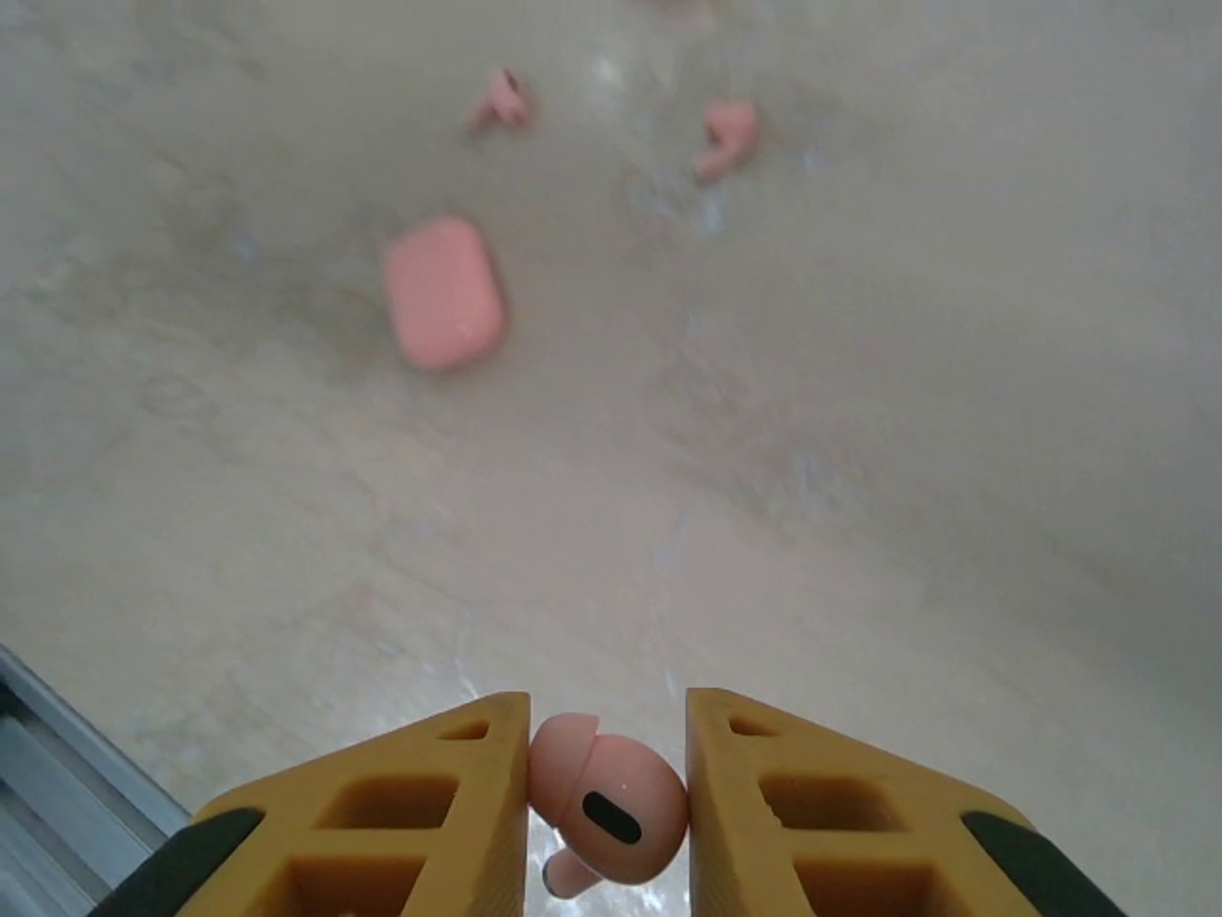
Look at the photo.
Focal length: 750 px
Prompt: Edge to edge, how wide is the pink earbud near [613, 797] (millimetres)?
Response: 18 millimetres

